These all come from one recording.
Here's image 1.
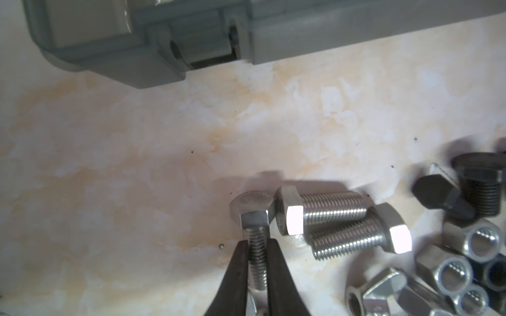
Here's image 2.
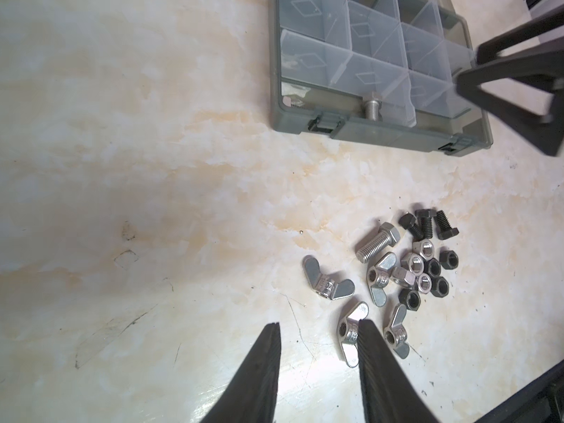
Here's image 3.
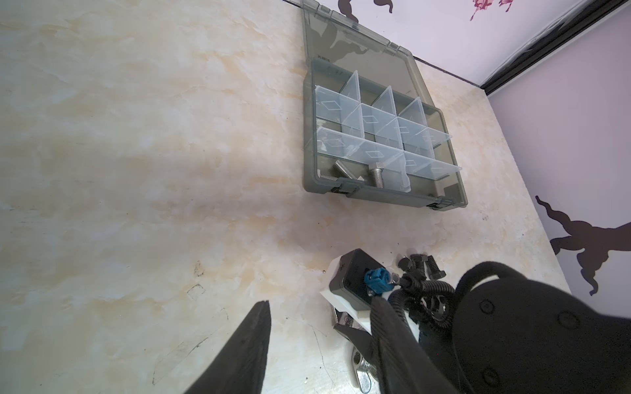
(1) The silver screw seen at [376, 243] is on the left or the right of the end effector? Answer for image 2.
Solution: right
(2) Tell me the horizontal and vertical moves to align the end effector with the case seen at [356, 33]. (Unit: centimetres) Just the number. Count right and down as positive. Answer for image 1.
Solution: [5.4, -9.8]
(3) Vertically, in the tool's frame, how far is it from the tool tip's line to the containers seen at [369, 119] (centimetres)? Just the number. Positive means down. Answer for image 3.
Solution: -1.9
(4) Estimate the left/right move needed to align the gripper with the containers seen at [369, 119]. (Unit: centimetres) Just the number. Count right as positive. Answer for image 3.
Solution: 8.9
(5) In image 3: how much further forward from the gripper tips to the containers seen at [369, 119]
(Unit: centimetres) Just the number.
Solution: 31.5
